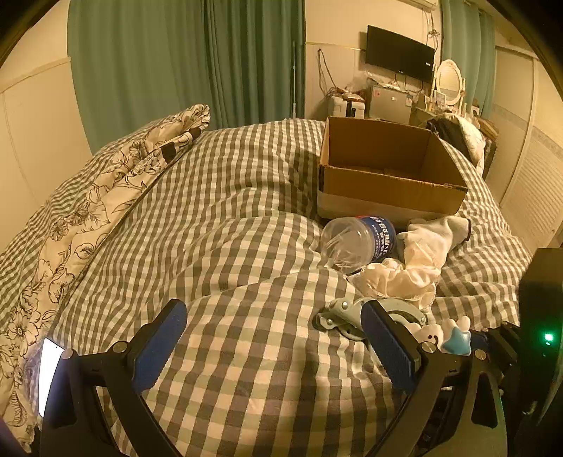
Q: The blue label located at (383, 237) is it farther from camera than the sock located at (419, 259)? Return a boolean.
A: True
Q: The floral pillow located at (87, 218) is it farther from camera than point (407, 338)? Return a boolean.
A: True
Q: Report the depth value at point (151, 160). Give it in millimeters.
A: 367 mm
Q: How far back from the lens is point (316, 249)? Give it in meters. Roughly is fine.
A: 0.24 m
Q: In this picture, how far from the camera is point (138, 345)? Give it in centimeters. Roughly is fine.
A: 6 cm
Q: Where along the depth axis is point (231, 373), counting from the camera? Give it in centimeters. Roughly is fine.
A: 11 cm
